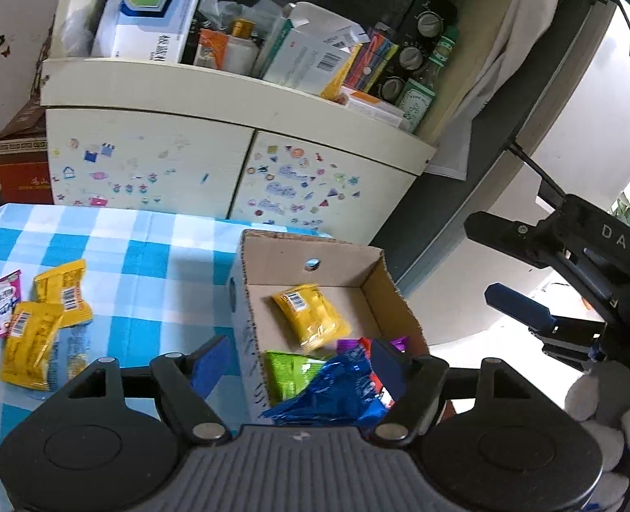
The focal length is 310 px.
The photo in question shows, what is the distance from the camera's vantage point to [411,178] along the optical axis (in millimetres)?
471

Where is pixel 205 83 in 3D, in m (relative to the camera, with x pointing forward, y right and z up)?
(0.283, -0.116, 0.188)

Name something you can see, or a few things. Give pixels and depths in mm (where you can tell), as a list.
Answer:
- cardboard box [311, 250]: 354 mm
- red carton [20, 171]
- green packet [290, 371]: 281 mm
- blue packet [335, 396]: 202 mm
- yellow snack packet [311, 313]: 339 mm
- blue checked tablecloth [153, 267]: 325 mm

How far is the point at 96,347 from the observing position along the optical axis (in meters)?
0.232

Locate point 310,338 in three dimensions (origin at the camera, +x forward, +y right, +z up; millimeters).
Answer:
(323, -4, -88)

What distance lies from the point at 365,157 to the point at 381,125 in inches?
2.13

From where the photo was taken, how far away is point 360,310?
403mm

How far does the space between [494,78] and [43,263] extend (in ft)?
2.098

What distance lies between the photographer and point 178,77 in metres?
0.267

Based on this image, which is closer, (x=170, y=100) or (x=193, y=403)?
(x=193, y=403)

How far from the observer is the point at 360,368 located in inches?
8.75

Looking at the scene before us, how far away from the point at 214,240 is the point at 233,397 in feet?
0.689

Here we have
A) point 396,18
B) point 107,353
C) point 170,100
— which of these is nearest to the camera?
point 107,353

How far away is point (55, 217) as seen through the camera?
30.2 centimetres

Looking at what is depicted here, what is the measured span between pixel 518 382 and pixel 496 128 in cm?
48.5

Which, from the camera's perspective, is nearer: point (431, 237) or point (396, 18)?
point (396, 18)

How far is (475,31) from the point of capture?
330 millimetres

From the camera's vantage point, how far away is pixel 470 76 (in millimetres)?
359
